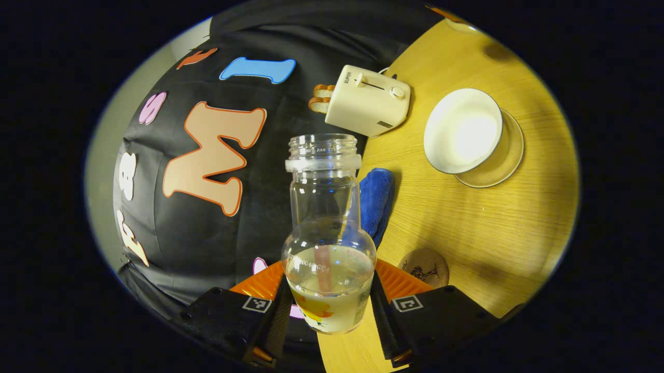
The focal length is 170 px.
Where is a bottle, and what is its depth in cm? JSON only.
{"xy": [328, 253], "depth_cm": 8.6}
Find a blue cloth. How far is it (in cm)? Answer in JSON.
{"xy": [374, 221], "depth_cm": 35.0}
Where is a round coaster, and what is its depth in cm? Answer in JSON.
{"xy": [423, 263], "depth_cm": 21.2}
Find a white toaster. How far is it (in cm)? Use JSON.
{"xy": [370, 100], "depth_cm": 30.0}
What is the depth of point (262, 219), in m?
0.531
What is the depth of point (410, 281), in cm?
8.5
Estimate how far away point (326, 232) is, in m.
0.086
